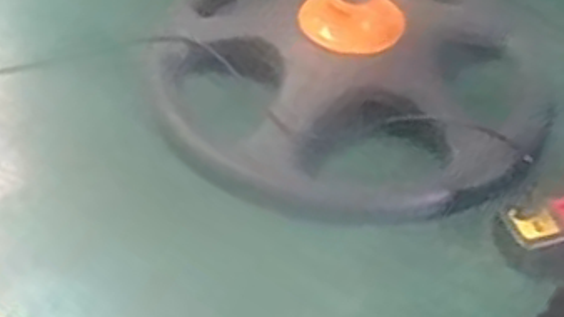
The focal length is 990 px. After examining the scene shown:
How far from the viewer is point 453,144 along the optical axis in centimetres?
110.8

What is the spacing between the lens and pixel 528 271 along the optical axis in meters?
1.017

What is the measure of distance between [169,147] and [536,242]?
0.412 m

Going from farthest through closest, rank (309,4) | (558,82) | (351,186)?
(558,82) → (309,4) → (351,186)

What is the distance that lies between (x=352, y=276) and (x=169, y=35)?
39.1 cm

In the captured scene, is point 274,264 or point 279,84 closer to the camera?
point 274,264

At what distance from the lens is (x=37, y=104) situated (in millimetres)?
1158

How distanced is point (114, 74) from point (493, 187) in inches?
17.99

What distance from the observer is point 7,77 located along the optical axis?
3.916 feet

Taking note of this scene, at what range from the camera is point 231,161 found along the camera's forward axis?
3.646 feet

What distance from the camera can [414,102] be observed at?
1131mm

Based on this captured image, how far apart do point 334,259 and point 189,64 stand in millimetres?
307

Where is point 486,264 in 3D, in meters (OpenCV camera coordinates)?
(0.211, 0.110, 1.025)

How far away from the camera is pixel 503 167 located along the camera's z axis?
1.073m

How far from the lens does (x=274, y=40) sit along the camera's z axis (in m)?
1.184

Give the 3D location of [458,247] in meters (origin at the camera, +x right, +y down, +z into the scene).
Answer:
(0.185, 0.094, 1.043)

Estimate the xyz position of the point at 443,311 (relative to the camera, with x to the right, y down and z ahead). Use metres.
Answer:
(0.162, 0.154, 1.001)

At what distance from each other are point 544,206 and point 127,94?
484 millimetres

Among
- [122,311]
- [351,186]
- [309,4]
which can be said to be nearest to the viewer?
[122,311]

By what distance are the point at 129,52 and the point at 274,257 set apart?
0.338 m

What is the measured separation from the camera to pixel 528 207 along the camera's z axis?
102.0 cm

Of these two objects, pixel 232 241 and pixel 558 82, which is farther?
pixel 558 82

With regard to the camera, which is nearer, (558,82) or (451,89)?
(451,89)
